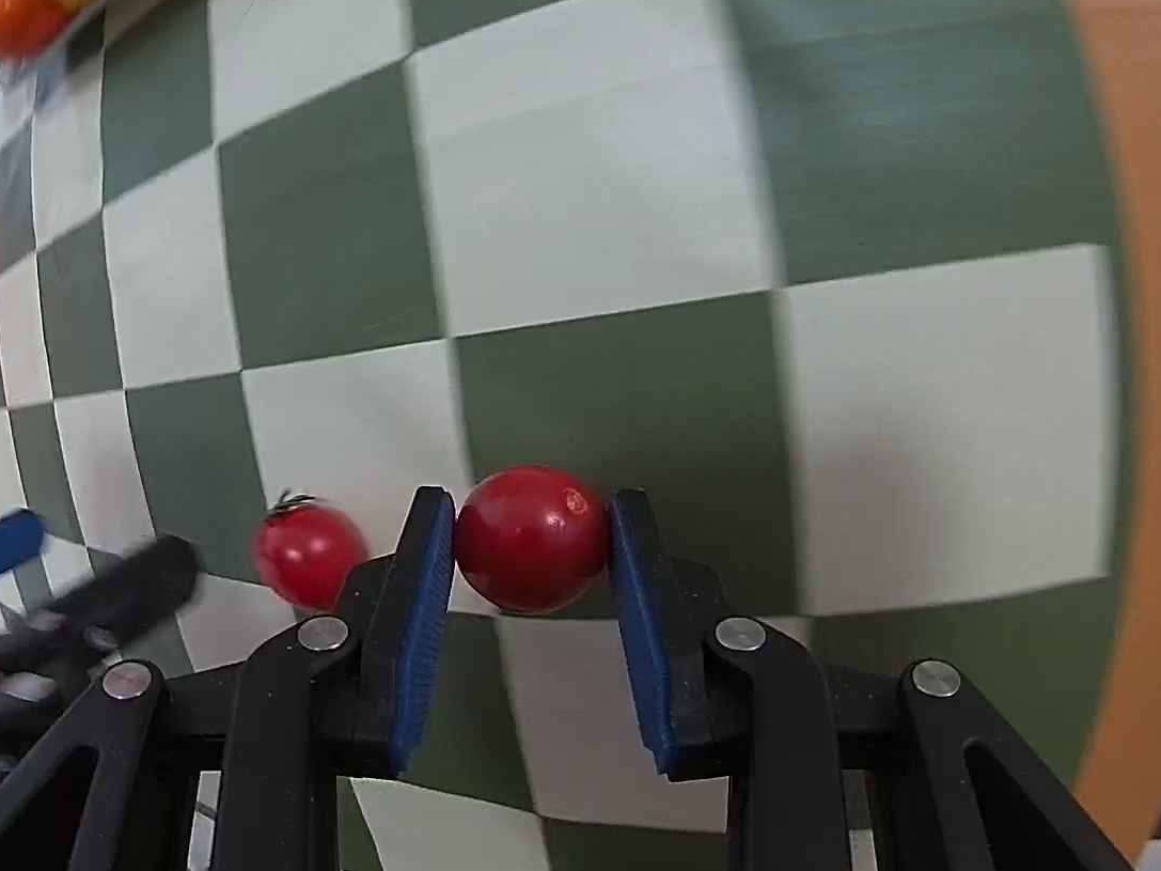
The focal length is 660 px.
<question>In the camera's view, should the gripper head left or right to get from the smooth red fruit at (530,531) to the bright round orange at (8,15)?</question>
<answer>Left.</answer>
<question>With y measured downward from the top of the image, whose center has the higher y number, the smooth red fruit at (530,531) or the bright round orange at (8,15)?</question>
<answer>The smooth red fruit.</answer>
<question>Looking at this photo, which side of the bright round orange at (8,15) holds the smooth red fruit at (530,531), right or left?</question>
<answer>Right.</answer>
